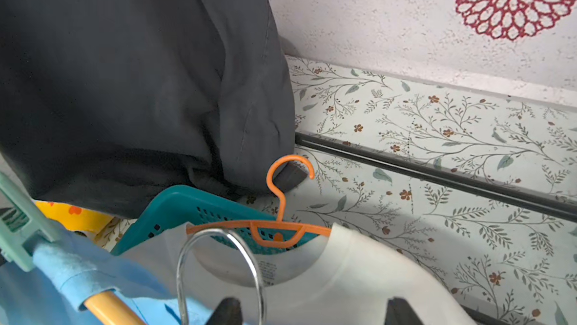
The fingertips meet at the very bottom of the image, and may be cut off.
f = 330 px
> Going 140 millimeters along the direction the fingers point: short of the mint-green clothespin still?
no
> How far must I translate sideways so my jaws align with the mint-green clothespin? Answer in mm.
left 160 millimeters
